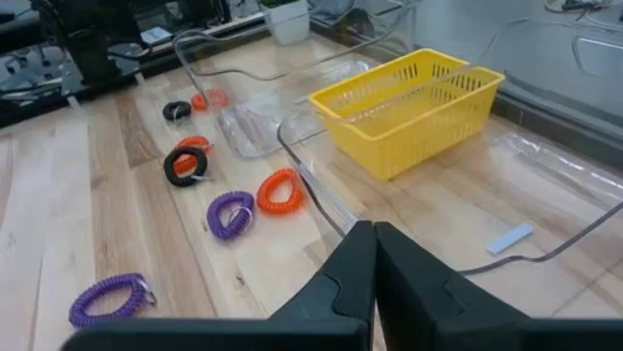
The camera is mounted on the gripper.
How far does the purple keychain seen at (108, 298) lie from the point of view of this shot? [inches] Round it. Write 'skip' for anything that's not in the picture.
13 inches

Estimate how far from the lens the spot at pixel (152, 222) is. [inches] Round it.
15 inches

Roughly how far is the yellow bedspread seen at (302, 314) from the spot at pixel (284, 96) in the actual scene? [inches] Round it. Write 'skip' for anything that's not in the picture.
skip

